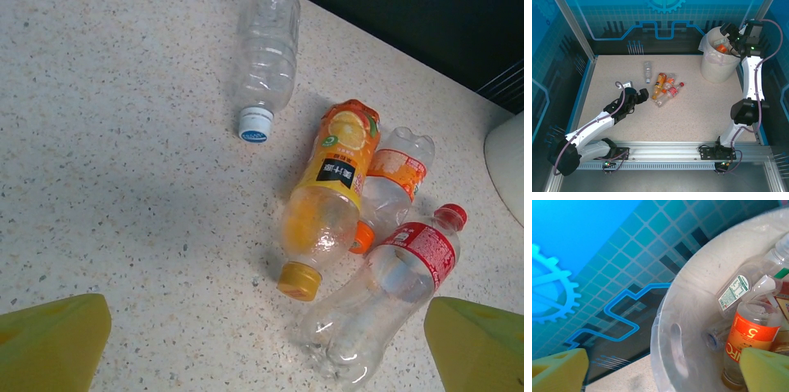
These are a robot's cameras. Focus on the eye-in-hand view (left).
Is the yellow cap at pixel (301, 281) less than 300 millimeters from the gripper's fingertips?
yes

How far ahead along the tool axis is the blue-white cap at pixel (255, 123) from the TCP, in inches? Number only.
8.6

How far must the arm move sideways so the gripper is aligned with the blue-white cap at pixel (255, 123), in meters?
0.011 to the left

